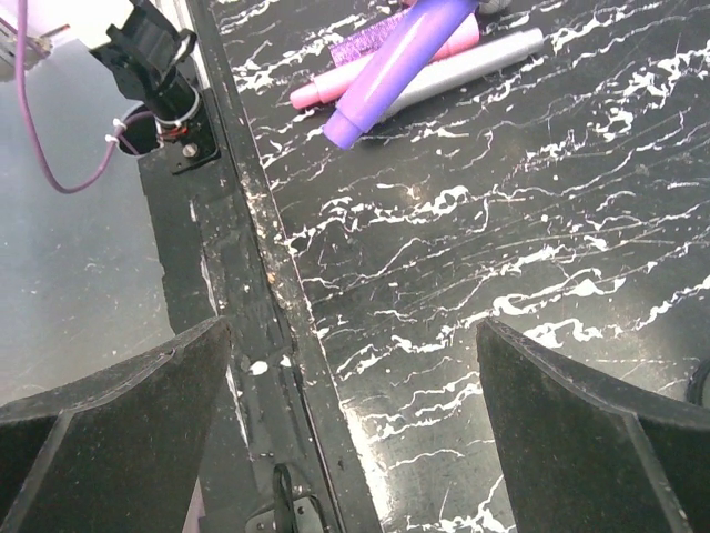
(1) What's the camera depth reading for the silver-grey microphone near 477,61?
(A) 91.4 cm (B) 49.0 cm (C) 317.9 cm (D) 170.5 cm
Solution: B
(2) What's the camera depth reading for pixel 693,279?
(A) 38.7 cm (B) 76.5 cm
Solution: A
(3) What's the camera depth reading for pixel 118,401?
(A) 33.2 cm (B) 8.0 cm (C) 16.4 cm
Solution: B
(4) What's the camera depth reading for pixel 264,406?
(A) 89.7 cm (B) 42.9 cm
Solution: B
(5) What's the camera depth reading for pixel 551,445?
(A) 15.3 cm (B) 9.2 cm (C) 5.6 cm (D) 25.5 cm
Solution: B
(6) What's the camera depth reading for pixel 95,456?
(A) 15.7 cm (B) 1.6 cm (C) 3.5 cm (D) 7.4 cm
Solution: D
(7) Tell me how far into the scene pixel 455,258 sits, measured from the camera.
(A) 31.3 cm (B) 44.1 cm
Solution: B
